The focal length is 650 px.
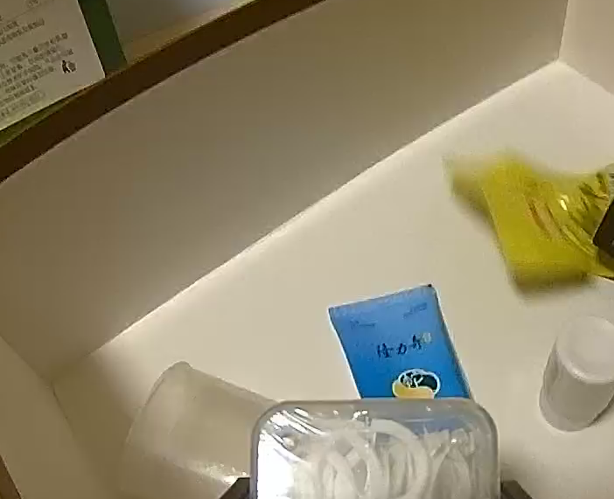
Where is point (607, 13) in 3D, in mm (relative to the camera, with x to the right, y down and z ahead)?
(157, -133, 310)

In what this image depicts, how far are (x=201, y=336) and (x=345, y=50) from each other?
0.440 feet

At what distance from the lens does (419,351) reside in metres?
0.249

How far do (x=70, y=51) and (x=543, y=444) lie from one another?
0.329 metres

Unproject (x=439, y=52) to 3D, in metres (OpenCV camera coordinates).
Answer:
(0.061, -0.095, 0.297)

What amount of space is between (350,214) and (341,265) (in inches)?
1.16

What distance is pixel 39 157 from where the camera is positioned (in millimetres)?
205

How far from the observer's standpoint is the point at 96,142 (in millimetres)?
216

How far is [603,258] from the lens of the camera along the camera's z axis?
0.255 metres

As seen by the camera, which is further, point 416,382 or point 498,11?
point 498,11

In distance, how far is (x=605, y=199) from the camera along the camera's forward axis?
0.268m

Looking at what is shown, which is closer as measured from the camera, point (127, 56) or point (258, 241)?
point (258, 241)

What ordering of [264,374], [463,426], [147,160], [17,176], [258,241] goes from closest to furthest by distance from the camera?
1. [463,426]
2. [17,176]
3. [147,160]
4. [264,374]
5. [258,241]

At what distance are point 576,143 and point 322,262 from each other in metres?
0.150

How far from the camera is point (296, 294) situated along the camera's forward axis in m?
0.282

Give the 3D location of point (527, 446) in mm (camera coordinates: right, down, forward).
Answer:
(83, 73, 227)

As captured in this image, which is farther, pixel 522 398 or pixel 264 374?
pixel 264 374

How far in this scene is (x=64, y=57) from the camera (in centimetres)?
36.1

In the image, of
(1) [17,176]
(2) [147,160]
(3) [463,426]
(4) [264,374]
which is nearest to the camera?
(3) [463,426]

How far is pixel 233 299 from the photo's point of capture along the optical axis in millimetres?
285

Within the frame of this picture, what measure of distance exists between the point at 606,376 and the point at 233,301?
0.159 metres

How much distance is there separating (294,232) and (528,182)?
0.357 feet

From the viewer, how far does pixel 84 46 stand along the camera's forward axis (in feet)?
1.191
